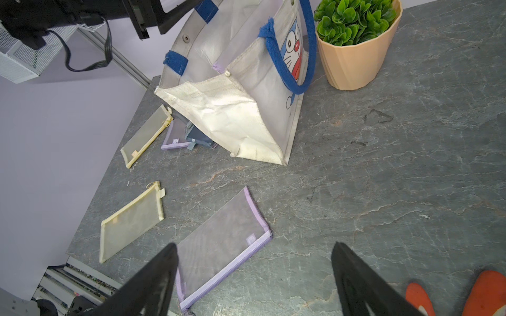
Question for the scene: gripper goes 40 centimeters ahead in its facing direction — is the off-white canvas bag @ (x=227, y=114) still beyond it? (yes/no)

No

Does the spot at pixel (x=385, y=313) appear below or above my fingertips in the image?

Below

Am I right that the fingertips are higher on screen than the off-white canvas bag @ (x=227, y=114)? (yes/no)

No

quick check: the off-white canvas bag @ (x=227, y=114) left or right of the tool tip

Left

